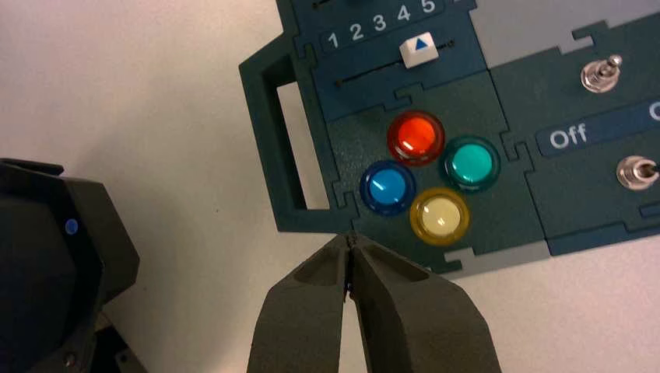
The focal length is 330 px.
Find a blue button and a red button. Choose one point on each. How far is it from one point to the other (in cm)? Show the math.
Blue button: pixel (386, 183), depth ≈ 18.5 cm
Red button: pixel (416, 134), depth ≈ 18.3 cm
Difference across the image ≈ 3.1 cm
Depth difference = 18.5 - 18.3 = 0.2 cm
Distance = √(difference across the image² + depth difference²) = √(3.1² + 0.2²) = 3.1 cm
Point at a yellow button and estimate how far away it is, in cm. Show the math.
Location: (438, 209)
Opposite edges: (410, 216), (468, 216)
Size in pixels = 468 - 410 = 58 px
Actual size ≈ 3.1 cm
Distance from the camera = focal length × actual size / size in pixels = 330 × 3.1 / 58 = 17.6 cm
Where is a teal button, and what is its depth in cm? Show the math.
Location: (473, 159)
Opposite edges: (451, 163), (493, 163)
Size in pixels = 493 - 451 = 42 px
Actual size ≈ 2.1 cm
Distance from the camera = focal length × actual size / size in pixels = 330 × 2.1 / 42 = 16.5 cm
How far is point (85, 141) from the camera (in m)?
0.354
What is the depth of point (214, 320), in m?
0.307
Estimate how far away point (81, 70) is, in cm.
36.3
